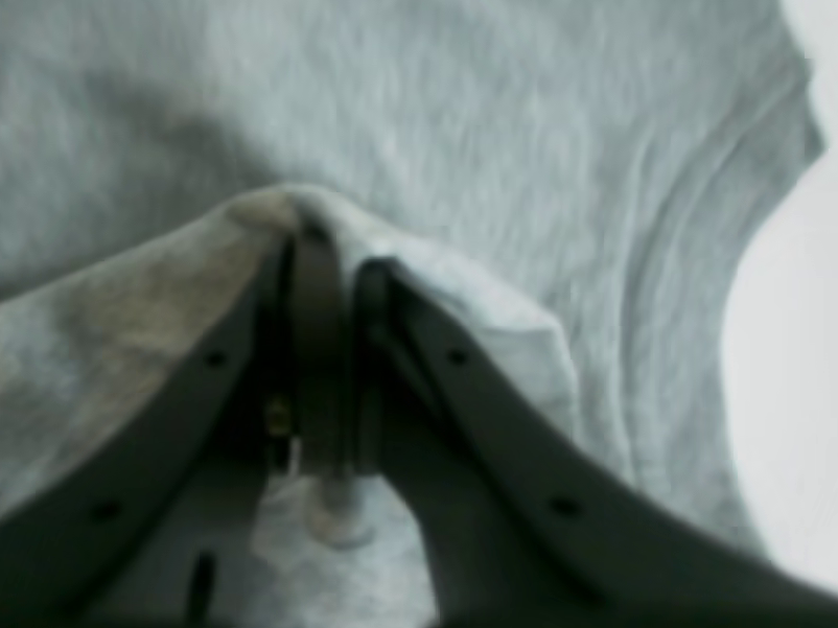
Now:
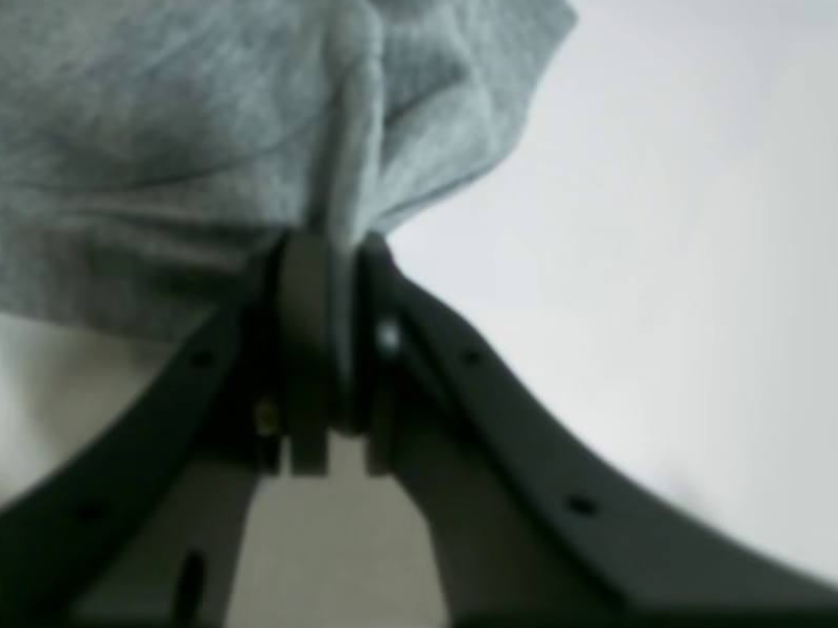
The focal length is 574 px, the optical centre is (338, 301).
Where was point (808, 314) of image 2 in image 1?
out of view
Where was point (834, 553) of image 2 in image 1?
out of view
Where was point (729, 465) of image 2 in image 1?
out of view
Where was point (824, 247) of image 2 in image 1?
out of view
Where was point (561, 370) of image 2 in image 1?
out of view
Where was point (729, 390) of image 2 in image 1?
out of view
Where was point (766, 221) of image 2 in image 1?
out of view
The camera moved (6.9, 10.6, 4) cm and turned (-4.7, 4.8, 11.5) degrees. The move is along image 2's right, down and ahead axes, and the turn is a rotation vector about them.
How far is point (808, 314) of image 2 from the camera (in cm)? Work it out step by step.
Same point in image 1: out of view, so can't triangulate
Depth ≈ 11.4 cm
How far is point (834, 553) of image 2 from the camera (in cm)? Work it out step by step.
Same point in image 1: out of view, so can't triangulate
Depth ≈ 10.8 cm
